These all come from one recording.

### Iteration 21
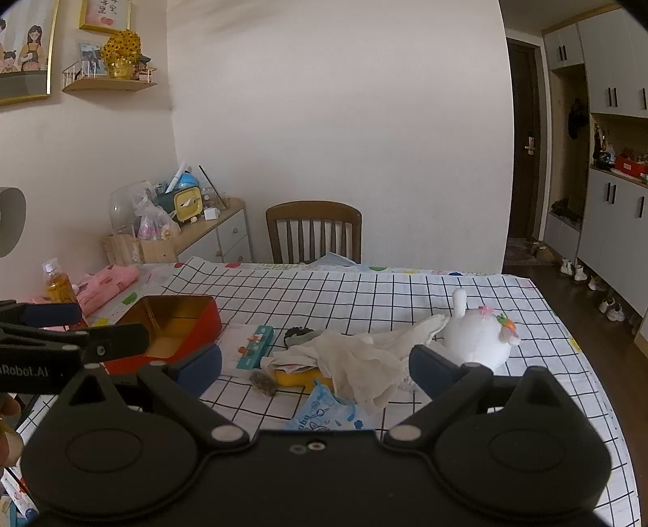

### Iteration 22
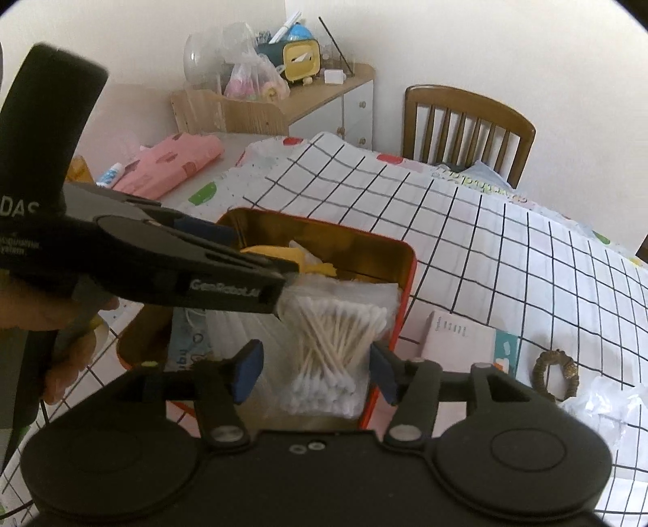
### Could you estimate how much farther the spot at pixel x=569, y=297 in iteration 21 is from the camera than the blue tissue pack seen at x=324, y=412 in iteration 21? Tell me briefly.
Around 1.383 m, I think.

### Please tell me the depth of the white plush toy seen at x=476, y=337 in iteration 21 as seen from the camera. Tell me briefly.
Maybe 0.363 m.

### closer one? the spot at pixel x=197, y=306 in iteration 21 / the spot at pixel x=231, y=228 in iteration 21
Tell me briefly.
Should be the spot at pixel x=197, y=306 in iteration 21.

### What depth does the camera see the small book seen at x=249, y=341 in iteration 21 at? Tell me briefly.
0.477 m or so.

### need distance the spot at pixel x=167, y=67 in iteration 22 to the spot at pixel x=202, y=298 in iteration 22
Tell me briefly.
Around 0.782 m, point to point.

